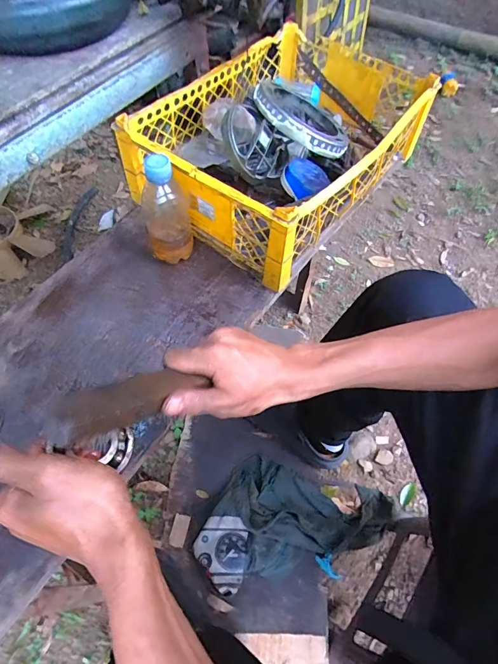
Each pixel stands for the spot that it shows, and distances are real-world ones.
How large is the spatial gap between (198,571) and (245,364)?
592mm

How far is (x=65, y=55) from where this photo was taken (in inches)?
18.79

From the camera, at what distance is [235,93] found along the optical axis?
0.65 m

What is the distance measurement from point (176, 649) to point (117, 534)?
2.99 inches

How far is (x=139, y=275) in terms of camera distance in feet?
1.81

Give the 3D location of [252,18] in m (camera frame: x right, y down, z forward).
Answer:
(0.005, -0.431, 0.518)

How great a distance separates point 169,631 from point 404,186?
1.30m

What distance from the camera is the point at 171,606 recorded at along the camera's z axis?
0.809 ft

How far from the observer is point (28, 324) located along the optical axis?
0.51 m

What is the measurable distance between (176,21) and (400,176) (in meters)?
0.90

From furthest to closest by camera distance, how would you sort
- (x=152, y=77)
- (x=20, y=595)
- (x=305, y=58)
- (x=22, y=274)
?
(x=22, y=274) → (x=305, y=58) → (x=152, y=77) → (x=20, y=595)

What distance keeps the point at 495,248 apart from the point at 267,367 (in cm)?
104.7

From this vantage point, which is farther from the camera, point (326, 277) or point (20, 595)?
point (326, 277)

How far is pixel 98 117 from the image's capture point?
52.4 centimetres

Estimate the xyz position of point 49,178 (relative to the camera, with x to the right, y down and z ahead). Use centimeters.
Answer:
(-63.0, -48.4, 119.3)

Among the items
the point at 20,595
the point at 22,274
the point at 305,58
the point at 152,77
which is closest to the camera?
the point at 20,595

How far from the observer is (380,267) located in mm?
1092

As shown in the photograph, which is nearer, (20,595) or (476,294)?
(20,595)

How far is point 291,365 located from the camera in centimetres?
34.7

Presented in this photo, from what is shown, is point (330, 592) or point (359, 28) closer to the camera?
point (330, 592)

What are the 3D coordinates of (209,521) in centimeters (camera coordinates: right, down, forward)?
(-7.7, 37.3, 74.4)

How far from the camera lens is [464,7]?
58.82 inches

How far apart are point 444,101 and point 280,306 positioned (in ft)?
3.36
